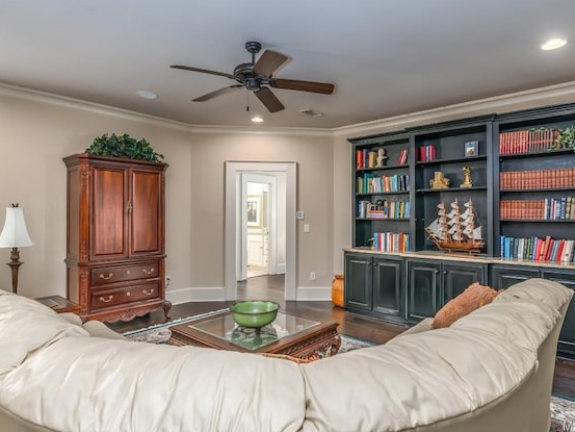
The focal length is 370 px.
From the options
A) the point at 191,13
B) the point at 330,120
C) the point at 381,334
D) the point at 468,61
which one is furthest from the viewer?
the point at 330,120

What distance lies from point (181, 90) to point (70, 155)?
60.0 inches

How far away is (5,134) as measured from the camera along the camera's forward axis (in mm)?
3792

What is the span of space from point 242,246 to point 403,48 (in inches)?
199

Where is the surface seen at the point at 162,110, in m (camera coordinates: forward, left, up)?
(4.65, 1.57, 1.32)

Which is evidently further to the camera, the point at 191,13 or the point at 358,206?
the point at 358,206

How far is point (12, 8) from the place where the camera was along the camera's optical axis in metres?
2.38

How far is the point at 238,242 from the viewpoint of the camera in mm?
7094

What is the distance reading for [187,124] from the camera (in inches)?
208

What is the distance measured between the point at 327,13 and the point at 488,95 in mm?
2501

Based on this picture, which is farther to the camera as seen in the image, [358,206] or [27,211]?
[358,206]

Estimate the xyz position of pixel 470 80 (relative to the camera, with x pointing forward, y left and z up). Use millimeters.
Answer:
(3518, -1786, 1318)

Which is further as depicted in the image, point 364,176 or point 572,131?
point 364,176

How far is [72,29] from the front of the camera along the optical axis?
8.62 feet

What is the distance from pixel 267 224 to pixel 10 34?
19.6 feet

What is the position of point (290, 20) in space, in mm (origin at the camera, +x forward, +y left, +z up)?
(2451, -23, 1309)

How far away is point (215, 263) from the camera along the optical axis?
5.43 metres

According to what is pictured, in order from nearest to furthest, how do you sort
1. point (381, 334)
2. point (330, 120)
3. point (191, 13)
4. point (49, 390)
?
point (49, 390)
point (191, 13)
point (381, 334)
point (330, 120)

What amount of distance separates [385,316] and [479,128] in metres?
2.45

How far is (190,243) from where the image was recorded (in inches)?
212

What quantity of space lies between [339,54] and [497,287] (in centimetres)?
268

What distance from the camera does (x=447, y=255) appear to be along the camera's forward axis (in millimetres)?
3986

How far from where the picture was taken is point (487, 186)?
12.8 feet
